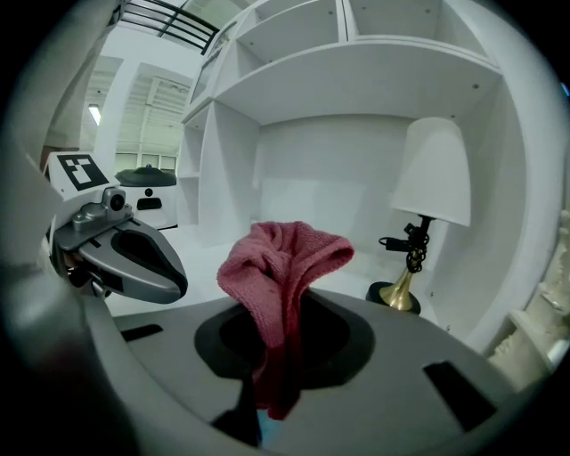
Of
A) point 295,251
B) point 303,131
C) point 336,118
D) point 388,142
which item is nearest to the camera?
point 295,251

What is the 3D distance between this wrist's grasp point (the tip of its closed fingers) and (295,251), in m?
0.03

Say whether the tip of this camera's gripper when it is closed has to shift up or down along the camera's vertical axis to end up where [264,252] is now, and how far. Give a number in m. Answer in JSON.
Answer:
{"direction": "up", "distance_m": 0.033}

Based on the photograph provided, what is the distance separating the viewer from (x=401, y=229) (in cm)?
32.7

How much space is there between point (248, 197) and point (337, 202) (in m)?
0.36

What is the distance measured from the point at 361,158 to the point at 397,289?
1.210ft

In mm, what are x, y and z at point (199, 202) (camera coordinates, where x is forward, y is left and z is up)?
(388, 291, 70)

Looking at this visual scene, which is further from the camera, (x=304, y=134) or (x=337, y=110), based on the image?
(x=304, y=134)

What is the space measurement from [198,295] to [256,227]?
248mm

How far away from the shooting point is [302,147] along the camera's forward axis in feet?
1.50

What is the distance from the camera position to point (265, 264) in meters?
0.09

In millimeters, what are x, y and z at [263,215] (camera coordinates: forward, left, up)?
(609, 115, 37)

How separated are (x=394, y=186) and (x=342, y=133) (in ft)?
0.78

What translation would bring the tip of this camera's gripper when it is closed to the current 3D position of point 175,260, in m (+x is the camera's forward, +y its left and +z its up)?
(0.005, 0.109, 0.016)

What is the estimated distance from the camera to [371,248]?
0.38 m

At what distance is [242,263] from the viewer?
3.20 inches

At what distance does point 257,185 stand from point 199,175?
0.27m

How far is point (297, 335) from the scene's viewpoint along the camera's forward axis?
3.52 inches

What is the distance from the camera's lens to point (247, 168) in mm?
516

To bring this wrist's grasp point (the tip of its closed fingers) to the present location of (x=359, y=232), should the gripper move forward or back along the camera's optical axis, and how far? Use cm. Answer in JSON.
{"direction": "forward", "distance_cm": 29.2}

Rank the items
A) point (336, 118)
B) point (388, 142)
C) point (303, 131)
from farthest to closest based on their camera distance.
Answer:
point (303, 131)
point (336, 118)
point (388, 142)

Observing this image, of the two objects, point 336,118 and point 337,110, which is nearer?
point 337,110

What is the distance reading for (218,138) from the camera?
0.38m

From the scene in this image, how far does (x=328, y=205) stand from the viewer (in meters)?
0.44

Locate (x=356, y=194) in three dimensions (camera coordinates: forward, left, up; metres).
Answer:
(0.389, -0.215, 0.093)

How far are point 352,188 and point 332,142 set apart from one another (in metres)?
0.17

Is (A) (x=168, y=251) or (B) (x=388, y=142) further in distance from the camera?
(B) (x=388, y=142)
